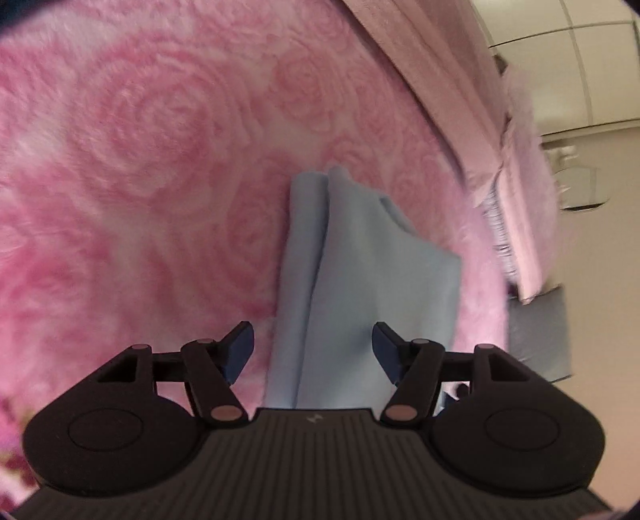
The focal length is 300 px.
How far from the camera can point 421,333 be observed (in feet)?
0.752

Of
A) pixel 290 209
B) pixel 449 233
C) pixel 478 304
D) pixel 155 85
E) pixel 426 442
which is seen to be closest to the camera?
pixel 426 442

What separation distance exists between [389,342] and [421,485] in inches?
3.19

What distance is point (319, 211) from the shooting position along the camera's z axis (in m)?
0.190

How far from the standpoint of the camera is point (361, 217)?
192 millimetres

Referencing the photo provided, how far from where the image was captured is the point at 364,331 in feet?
0.570

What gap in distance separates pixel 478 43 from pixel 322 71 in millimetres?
371

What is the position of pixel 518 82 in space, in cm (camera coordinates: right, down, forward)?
(57.3, -47.9, 57.2)

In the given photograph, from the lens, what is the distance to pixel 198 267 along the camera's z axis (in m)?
0.147

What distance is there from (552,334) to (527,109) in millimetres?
903

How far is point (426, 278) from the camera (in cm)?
24.1

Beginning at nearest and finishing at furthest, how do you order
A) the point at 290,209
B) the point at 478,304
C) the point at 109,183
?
the point at 109,183
the point at 290,209
the point at 478,304

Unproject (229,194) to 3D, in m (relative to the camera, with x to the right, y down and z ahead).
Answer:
(-0.049, -0.036, 0.169)

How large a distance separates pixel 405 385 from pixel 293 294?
110mm

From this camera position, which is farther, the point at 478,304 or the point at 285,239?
the point at 478,304

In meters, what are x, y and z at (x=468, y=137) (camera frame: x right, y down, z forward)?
(0.289, -0.216, 0.465)

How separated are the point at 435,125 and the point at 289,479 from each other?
0.590 m

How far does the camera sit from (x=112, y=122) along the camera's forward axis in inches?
4.52

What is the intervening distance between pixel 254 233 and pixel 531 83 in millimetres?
2362

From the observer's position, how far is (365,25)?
0.321 m

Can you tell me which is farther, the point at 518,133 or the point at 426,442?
the point at 518,133

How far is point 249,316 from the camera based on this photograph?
0.168m
